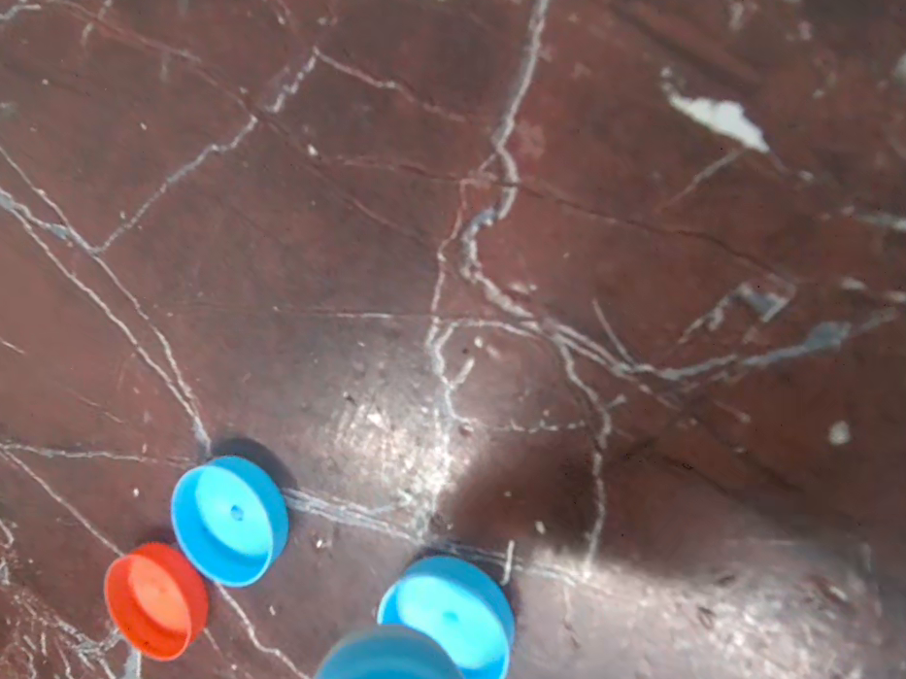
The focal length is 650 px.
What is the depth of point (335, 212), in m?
0.123
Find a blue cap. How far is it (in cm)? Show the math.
Pixel: (230, 521)
Opposite edges: (189, 471), (270, 565)
Size in pixels = sqrt((270 - 189)^2 + (565 - 471)^2) = 124 px
True size ≈ 2.7 cm
Depth = focal length * true size / size in pixels = 650 * 2.7 / 124 = 14.2 cm
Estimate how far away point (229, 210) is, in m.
0.132
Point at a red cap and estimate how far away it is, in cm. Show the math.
Pixel: (152, 586)
Opposite edges: (124, 555), (190, 643)
Size in pixels = sqrt((190 - 124)^2 + (643 - 555)^2) = 110 px
True size ≈ 2.7 cm
Depth = focal length * true size / size in pixels = 650 * 2.7 / 110 = 16.0 cm
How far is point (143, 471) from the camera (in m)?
0.160
